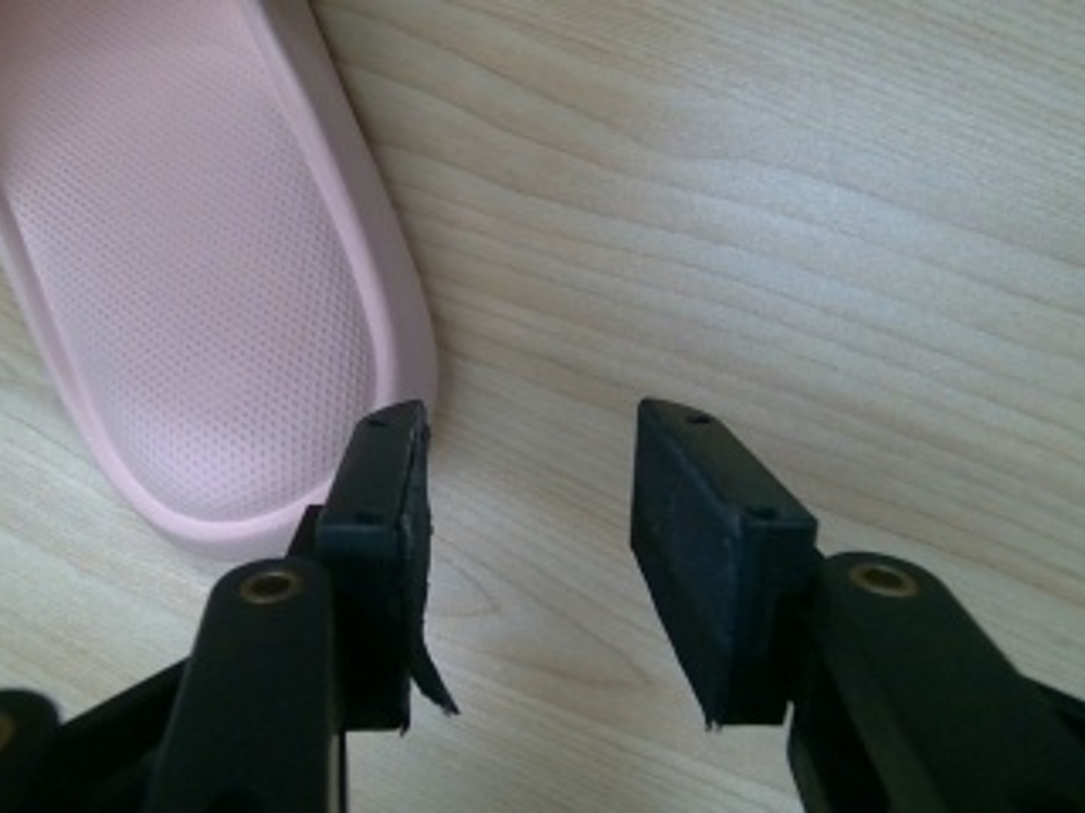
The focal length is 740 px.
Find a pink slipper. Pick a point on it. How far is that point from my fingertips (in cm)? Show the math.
Where the fingertips would meet: at (528, 449), depth: about 11.2 cm
Pink slipper: at (140, 127), depth: about 17.1 cm
Forward = object depth - fingertip depth = 17.1 - 11.2 = 5.9 cm
Right of the fingertips: about -8.6 cm
Down from the fingertips: about -7.2 cm
Total distance = sqrt(forward^2 + right^2 + down^2) = sqrt(5.9^2 + (-8.6)^2 + (-7.2)^2) = 12.7 cm
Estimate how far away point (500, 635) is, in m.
0.182
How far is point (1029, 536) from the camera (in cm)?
17.0
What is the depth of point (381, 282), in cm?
16.6
